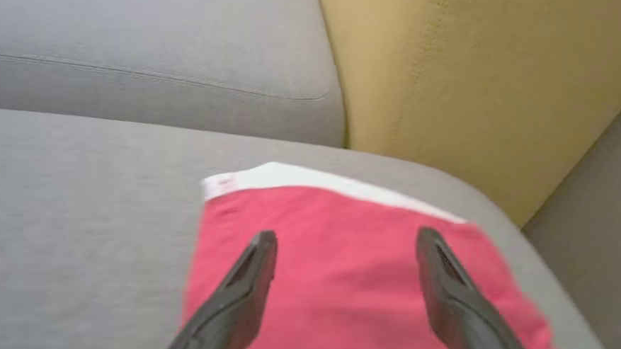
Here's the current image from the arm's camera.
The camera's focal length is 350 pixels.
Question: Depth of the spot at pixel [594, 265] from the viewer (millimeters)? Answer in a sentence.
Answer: The spot at pixel [594, 265] has a depth from the camera of 439 mm.

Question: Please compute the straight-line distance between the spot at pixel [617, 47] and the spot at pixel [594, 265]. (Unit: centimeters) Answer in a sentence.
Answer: The 3D distance between the spot at pixel [617, 47] and the spot at pixel [594, 265] comes to 28.7 cm.

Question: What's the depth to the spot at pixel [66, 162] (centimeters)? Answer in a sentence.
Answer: The spot at pixel [66, 162] lies at roughly 23.0 cm from the camera.

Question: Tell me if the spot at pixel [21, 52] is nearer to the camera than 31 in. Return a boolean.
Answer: True

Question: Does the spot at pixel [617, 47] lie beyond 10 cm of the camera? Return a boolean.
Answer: True

